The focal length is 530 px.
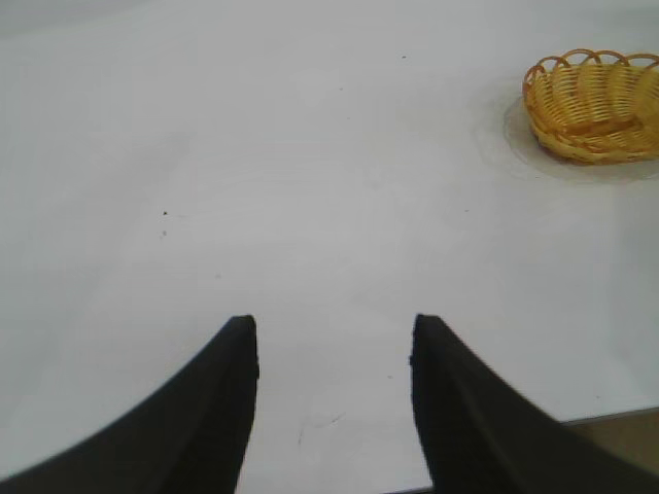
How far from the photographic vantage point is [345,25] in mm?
559

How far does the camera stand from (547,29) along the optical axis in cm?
56.9

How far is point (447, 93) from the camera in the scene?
19.90 inches

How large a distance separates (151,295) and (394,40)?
35.3 centimetres

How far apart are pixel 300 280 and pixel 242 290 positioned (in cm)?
4.1

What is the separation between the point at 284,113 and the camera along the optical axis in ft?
1.577

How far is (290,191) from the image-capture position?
42.9 cm

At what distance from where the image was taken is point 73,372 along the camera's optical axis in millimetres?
339

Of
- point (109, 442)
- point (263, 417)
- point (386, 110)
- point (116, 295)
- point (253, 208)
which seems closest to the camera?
point (109, 442)

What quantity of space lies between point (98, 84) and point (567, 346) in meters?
0.450

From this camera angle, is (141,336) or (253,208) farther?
(253,208)

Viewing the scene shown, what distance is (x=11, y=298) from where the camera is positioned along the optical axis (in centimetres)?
36.7

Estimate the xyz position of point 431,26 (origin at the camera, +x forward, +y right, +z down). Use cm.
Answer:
(56.4, 10.1, -21.9)

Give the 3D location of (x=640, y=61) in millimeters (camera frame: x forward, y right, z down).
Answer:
(530, 301, -170)

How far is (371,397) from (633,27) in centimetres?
50.0

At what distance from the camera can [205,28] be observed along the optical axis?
54.6 centimetres

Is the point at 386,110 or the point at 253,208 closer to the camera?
the point at 253,208

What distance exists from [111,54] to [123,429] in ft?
1.707

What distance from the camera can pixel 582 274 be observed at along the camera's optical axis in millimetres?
396

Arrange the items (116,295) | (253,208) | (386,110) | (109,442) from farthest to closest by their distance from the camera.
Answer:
(386,110)
(253,208)
(116,295)
(109,442)

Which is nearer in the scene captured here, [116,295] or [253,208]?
[116,295]

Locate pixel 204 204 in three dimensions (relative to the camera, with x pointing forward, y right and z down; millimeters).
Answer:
(419, -104, -23)

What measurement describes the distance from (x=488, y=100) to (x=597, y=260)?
184 millimetres
